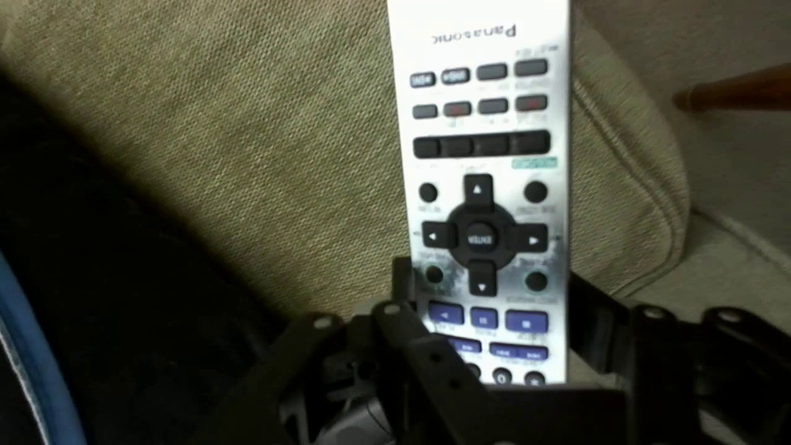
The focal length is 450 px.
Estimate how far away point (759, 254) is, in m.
0.275
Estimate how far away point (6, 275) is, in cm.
24.2
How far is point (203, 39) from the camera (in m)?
0.315
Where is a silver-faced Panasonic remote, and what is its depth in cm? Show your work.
Location: (482, 51)
Opposite edges: (406, 192), (569, 192)
Apparent size = 569 − 406 = 163 px
True size ≈ 5.0 cm
Distance = focal length × true size / apparent size = 450 × 5.0 / 163 = 13.8 cm
